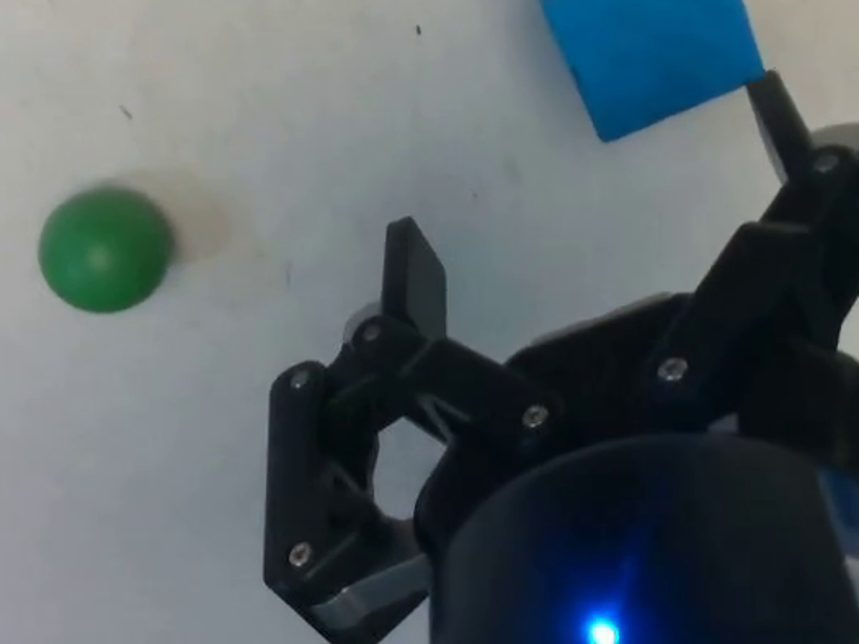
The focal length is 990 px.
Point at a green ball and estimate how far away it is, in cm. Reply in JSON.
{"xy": [103, 249], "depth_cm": 33.5}
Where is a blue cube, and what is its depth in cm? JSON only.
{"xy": [647, 15], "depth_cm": 26.6}
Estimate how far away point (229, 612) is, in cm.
53.8
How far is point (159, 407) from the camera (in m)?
0.437
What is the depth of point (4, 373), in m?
0.424
